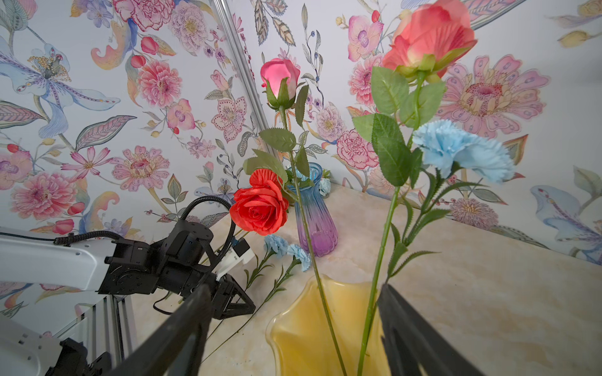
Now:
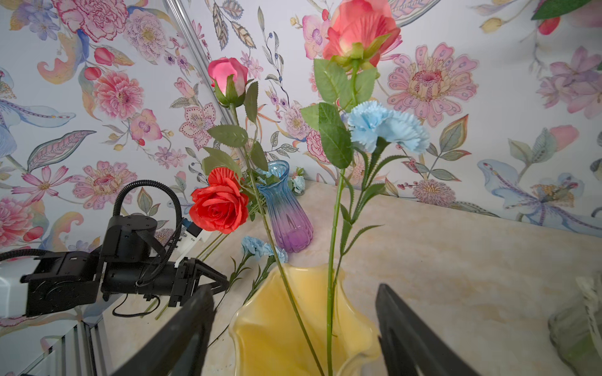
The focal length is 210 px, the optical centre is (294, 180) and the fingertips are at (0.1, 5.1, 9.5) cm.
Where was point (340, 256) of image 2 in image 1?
[387, 277]
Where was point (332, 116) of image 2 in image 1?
[391, 129]
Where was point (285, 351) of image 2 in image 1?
[314, 362]
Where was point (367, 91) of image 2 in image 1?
[432, 106]
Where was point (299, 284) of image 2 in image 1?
[335, 298]
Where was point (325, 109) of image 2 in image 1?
[383, 121]
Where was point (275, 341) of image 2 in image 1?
[307, 352]
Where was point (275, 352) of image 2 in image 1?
[307, 363]
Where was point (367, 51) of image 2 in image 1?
[438, 64]
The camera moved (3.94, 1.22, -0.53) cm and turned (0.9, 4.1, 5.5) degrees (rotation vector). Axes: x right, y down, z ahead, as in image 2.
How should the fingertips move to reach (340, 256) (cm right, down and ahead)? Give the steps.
Match in image 1: (387, 277)
Lens distortion: small
Corrected for the turn = (387, 277) rotated by (-0.9, -4.1, -5.5) degrees = (379, 270)
Parallax in x = 379 - 340 = 39 px
Pixels from centre = 379 - 294 = 85 px
Depth = (focal length * move right - pixels from centre * move ahead) / parallax = (210 * 3.94 - 85 * (-0.53)) / 39 = (827.4 - (-45.05)) / 39 = 872.45 / 39 = 22.4 cm
Right of the camera ≈ 5.0 cm
Down from the camera ≈ 7.5 cm
Offset = (right, down, depth) - fingertips = (5.0, 7.5, 22.4) - (0.1, 5.1, 9.5) = (4.9, 2.4, 12.9) cm
Between the fingers? no
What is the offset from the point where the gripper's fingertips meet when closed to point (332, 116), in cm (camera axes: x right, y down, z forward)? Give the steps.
Match in image 1: (391, 129)
Lens distortion: small
Corrected for the turn = (391, 129) rotated by (-0.9, -4.1, -5.5) degrees = (368, 126)
Parallax in x = 368 - 332 = 36 px
Pixels from centre = 368 - 294 = 74 px
Depth = (focal length * move right - pixels from centre * move ahead) / parallax = (210 * 3.94 - 74 * (-0.53)) / 36 = (827.4 - (-39.22)) / 36 = 866.62 / 36 = 24.1 cm
Right of the camera ≈ 4.4 cm
Down from the camera ≈ -6.8 cm
Offset = (right, down, depth) - fingertips = (4.4, -6.8, 24.1) - (0.1, 5.1, 9.5) = (4.3, -11.9, 14.6) cm
Between the fingers? no
